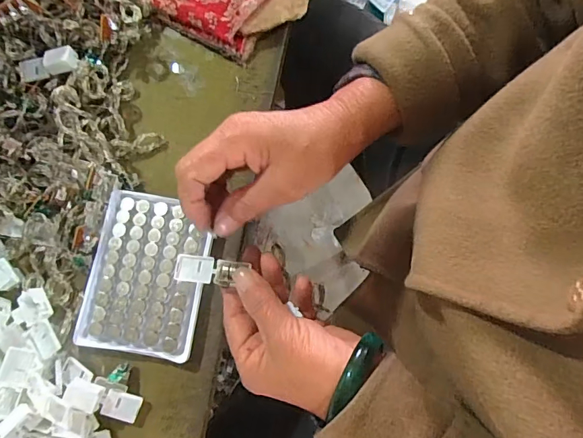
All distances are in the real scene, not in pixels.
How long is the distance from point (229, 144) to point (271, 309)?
0.367 ft

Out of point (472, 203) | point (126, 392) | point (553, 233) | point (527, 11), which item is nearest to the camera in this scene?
point (553, 233)

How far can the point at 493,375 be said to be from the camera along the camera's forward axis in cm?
19.7

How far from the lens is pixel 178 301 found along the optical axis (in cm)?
34.1

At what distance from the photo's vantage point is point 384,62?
0.927ft

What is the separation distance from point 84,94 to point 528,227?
0.355m

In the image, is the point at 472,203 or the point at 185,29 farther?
the point at 185,29

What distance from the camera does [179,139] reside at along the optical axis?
1.266 ft

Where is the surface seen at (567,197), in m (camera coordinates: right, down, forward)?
(0.123, -0.009, 0.190)

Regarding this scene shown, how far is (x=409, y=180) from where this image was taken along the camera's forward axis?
0.442 metres

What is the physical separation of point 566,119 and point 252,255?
0.690 feet

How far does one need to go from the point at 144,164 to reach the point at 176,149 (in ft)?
0.104

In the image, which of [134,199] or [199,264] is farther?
[134,199]

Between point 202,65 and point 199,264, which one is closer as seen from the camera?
point 199,264

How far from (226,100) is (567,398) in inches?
13.13

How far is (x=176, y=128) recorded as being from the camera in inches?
15.30

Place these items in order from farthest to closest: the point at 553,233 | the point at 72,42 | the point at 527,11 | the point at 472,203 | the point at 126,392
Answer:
the point at 72,42, the point at 126,392, the point at 527,11, the point at 472,203, the point at 553,233

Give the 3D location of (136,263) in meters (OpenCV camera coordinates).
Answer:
(-0.127, 0.037, 0.347)

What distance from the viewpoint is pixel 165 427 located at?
0.333 metres

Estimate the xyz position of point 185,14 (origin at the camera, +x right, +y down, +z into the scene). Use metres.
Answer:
(-0.098, -0.189, 0.393)

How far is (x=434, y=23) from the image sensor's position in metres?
0.281

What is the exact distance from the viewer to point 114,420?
32.4 cm

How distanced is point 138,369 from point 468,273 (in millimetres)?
261
